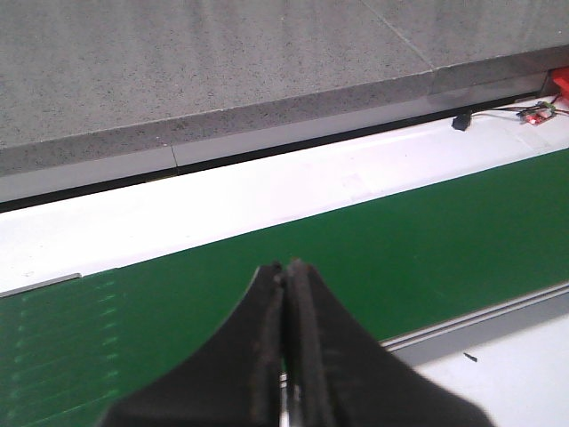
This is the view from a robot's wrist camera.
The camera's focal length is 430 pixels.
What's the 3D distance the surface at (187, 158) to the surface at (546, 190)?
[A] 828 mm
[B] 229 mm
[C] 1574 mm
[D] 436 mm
[D] 436 mm
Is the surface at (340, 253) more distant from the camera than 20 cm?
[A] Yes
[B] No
[A] Yes
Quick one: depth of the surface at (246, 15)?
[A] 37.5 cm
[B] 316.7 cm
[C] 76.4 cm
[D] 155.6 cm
[C] 76.4 cm
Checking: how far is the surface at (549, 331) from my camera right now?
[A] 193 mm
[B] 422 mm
[B] 422 mm
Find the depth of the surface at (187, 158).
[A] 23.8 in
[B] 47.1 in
[A] 23.8 in
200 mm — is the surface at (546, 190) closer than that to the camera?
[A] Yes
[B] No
[B] No
